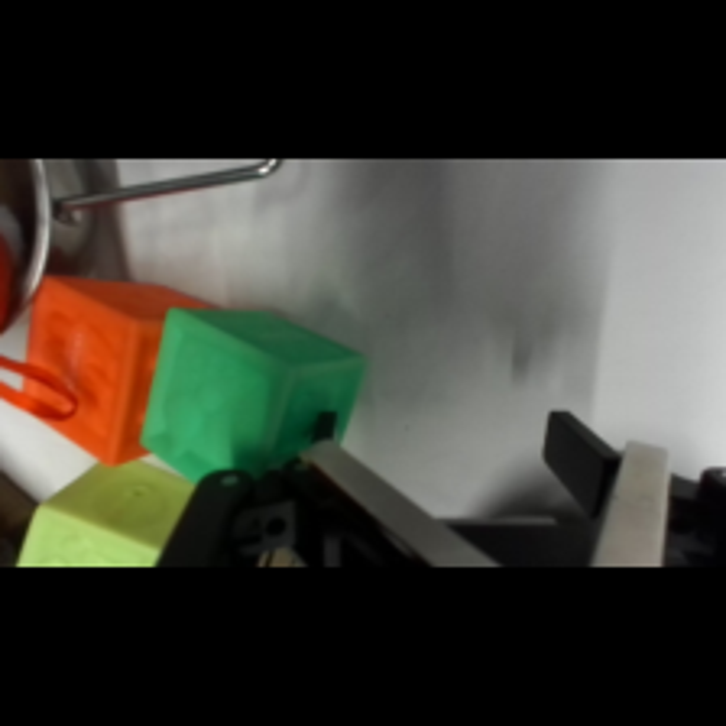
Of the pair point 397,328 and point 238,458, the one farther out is point 397,328.
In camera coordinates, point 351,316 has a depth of 18.6 cm.
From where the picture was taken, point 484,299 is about 18.4 cm away.
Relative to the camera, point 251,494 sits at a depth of 10.0 cm.
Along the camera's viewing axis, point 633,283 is 18.1 cm out.
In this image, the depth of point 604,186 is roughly 17.1 cm.
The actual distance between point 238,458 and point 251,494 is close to 3.1 cm.
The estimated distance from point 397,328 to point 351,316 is 2.2 cm.
